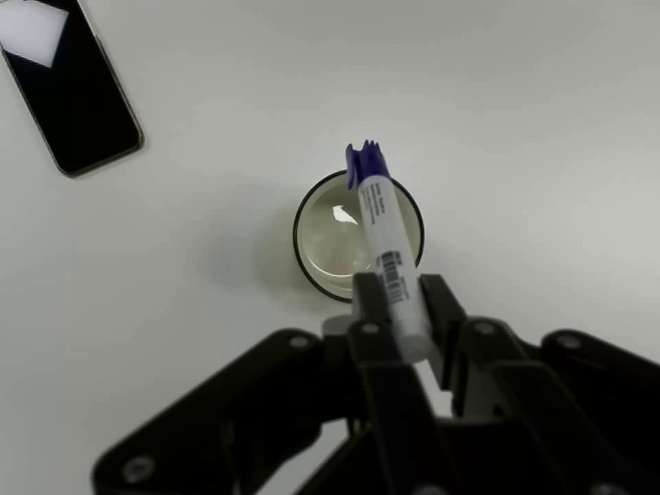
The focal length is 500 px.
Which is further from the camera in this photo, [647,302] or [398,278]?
[647,302]

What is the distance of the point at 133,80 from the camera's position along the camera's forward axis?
416 mm

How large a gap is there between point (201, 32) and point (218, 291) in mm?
220

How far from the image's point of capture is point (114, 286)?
41.5 cm

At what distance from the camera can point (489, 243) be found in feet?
1.525

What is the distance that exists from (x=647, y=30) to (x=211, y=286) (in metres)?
0.470

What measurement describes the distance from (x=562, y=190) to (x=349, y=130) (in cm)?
20.6

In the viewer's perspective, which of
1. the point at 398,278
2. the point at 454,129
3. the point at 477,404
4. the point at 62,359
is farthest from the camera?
the point at 454,129

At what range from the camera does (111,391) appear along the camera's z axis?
0.417m

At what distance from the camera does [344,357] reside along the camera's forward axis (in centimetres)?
12.4

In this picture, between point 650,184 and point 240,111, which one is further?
point 650,184

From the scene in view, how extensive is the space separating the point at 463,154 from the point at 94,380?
0.376m

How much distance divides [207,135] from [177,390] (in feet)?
0.716

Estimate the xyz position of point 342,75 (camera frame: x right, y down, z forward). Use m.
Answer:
(0.010, -0.151, 0.444)

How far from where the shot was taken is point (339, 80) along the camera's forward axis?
44.4 centimetres

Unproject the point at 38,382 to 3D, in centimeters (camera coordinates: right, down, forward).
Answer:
(-24.1, 11.2, 40.8)

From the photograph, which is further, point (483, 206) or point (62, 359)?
point (483, 206)

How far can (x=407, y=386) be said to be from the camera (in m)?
0.098

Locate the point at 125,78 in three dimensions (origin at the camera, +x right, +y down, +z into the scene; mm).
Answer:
(-171, -141, 415)

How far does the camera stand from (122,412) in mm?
418

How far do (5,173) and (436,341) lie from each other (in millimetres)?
400

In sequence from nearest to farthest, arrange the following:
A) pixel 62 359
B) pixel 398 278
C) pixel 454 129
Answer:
pixel 398 278 < pixel 62 359 < pixel 454 129

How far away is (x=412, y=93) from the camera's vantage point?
0.454 metres
